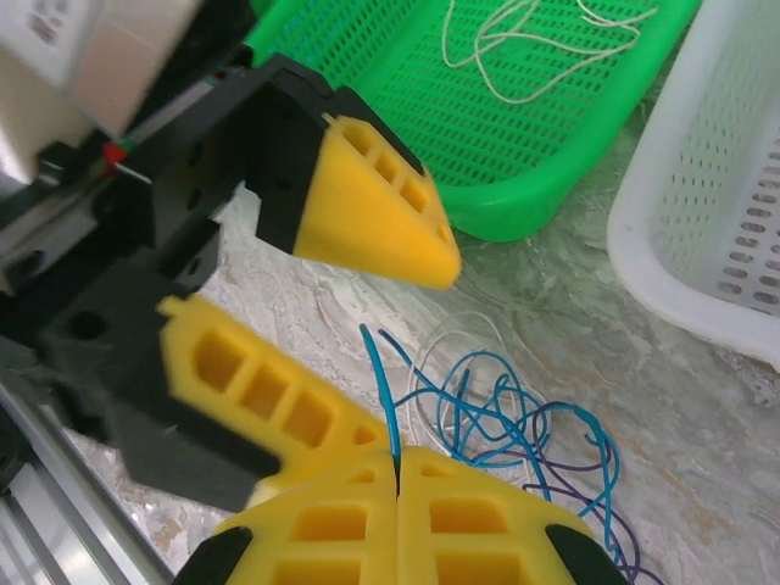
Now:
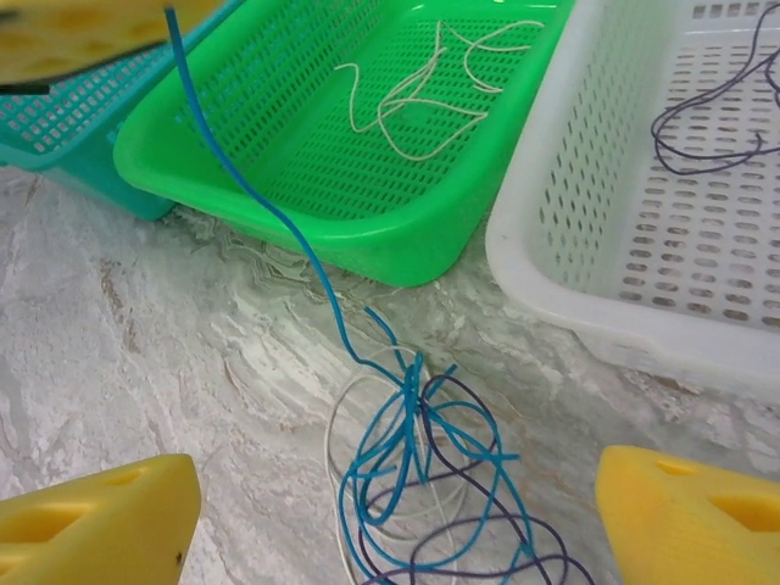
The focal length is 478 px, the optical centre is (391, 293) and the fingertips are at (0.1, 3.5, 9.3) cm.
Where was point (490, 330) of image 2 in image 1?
[580, 294]
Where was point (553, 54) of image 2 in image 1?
[695, 19]
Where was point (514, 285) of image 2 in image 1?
[634, 278]
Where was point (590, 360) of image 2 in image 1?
[682, 333]
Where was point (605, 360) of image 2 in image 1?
[699, 337]
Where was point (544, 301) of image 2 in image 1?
[663, 298]
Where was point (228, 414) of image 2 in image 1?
[321, 351]
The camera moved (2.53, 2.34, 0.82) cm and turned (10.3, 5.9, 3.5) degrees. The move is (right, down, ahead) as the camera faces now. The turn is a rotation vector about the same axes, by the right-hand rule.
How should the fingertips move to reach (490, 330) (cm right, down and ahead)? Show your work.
Same point in image 1: (580, 294)
Lens distortion: small
Without the rotation = (580, 294) rotated by (-10.3, -5.9, -3.5) degrees = (530, 369)
Disparity in x = 530 - 490 = 40 px
Pixels from centre = 530 - 391 = 139 px
Depth = (focal length * move right - pixels from centre * move ahead) / disparity = (478 * 2.53 - 139 * 0.82) / 40 = (1209.34 - 113.98) / 40 = 1095.36 / 40 = 27.4 cm
Right of the camera = (x - centre x) * depth / focal length = (490 - 391) * 27.4 / 478 = 5.7 cm
Down from the camera = (y - centre y) * depth / focal length = (330 - 293) * 27.4 / 478 = 2.1 cm
Offset = (right, down, depth) - fingertips = (5.7, 2.1, 27.4) - (0.1, 3.5, 9.3) = (5.6, -1.4, 18.1) cm
If I closed now, would that point be between the fingertips? no
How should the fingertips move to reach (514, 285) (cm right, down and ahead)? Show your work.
Same point in image 1: (634, 278)
Lens distortion: small
Without the rotation = (634, 278) rotated by (-10.3, -5.9, -3.5) degrees = (578, 350)
Disparity in y = 350 - 285 = 65 px
Pixels from centre = 350 - 293 = 57 px
Depth = (focal length * move down - pixels from centre * move ahead) / disparity = (478 * 2.34 - 57 * 0.82) / 65 = (1118.52 - 46.74) / 65 = 1071.78 / 65 = 16.5 cm
Right of the camera = (x - centre x) * depth / focal length = (514 - 391) * 16.5 / 478 = 4.2 cm
Down from the camera = (y - centre y) * depth / focal length = (285 - 293) * 16.5 / 478 = -0.3 cm
Offset = (right, down, depth) - fingertips = (4.2, -0.3, 16.5) - (0.1, 3.5, 9.3) = (4.1, -3.8, 7.2) cm
If I closed now, would that point be between the fingertips? no
